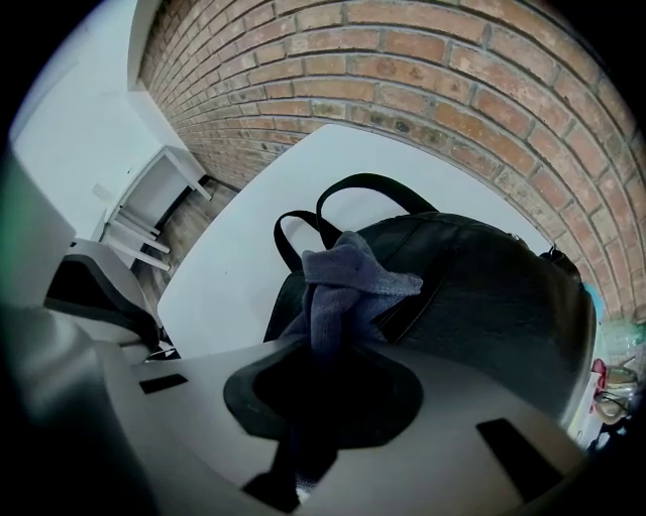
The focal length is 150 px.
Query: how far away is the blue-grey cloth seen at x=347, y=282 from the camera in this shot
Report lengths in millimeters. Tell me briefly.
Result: Maybe 104 mm.
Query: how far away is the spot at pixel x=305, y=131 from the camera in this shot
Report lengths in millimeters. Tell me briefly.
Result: Maybe 408 mm.
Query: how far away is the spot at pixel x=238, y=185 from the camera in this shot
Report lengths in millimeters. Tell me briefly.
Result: Maybe 1200 mm.
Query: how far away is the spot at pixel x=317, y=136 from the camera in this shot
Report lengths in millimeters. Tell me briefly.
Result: Maybe 316 mm.
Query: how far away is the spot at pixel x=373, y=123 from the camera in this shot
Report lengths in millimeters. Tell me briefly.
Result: Maybe 285 mm.
